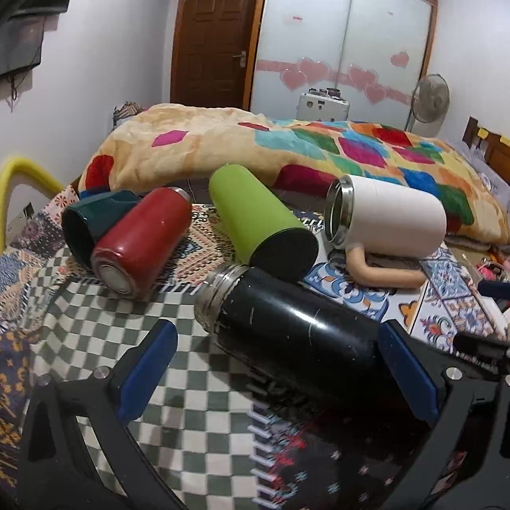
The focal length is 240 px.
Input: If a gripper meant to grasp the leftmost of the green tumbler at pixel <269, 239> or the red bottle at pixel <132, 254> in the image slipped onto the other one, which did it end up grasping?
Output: The green tumbler.
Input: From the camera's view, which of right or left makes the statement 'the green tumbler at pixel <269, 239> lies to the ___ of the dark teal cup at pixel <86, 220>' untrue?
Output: Left.
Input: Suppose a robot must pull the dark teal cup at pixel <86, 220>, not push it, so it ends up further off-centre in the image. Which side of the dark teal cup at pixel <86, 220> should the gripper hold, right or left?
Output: Left.
